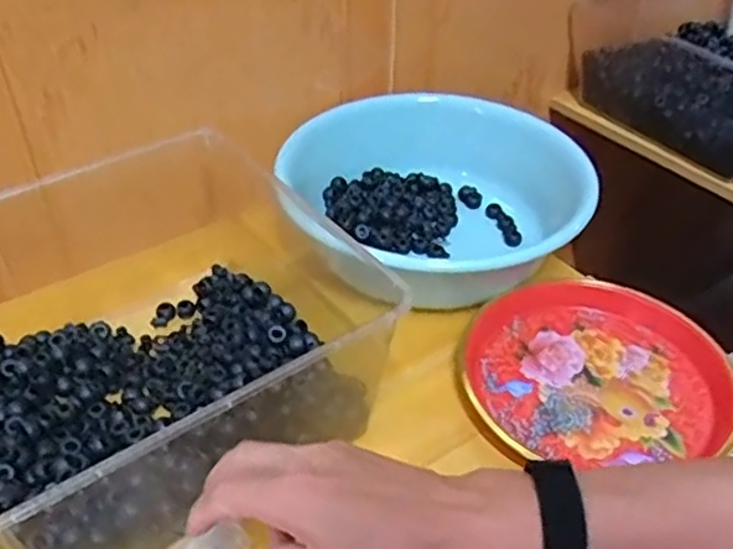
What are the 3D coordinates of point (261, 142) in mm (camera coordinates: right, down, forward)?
(-102, -129, 727)

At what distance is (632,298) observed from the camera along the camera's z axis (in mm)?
666

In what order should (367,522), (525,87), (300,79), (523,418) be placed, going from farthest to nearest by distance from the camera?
(525,87) > (300,79) > (523,418) > (367,522)

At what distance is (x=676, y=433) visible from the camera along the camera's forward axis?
58.4 centimetres

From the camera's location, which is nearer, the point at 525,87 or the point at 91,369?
the point at 91,369

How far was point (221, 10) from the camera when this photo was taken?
25.37 inches

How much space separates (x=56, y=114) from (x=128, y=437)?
10.72 inches

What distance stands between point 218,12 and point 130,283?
0.883 ft

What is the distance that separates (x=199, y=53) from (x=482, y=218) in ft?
1.087

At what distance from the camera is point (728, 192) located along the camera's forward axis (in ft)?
2.763

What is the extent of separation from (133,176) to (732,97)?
73.0 cm

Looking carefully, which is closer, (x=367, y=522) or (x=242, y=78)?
(x=367, y=522)

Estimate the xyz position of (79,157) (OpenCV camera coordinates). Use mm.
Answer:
(-248, -101, 644)

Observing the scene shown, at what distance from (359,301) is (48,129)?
0.305 meters

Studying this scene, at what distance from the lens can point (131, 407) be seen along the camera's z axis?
1.910 ft

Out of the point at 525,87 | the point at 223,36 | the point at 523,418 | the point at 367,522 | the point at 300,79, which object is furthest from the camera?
the point at 525,87

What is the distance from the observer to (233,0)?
0.646 metres

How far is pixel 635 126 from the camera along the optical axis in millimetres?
911

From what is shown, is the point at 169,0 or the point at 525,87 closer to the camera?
the point at 169,0

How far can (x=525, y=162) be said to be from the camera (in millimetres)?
776

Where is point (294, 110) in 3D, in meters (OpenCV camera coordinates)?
(-0.073, -0.164, 0.744)

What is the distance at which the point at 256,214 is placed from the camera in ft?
2.463

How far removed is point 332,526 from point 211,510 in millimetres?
73
